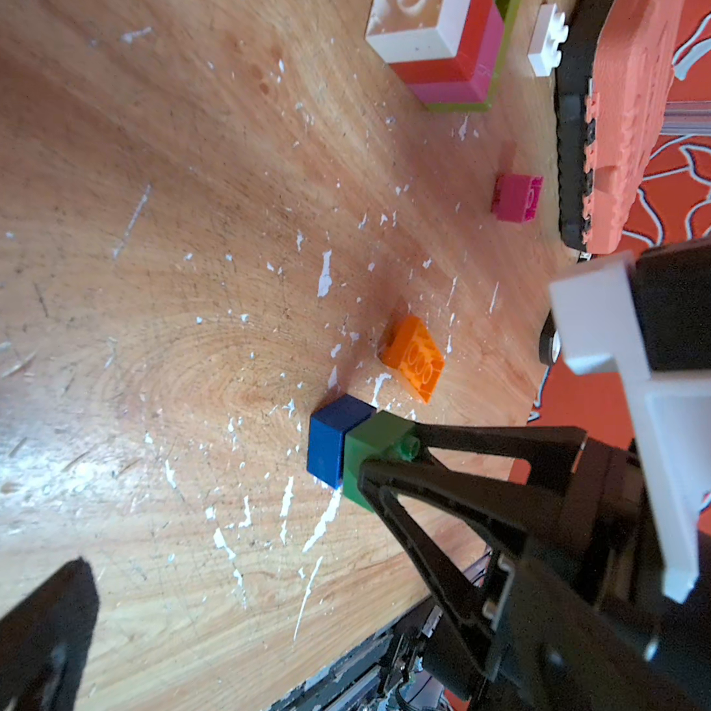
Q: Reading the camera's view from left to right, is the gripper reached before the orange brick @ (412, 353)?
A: Yes
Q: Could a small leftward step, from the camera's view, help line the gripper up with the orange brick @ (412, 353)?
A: No
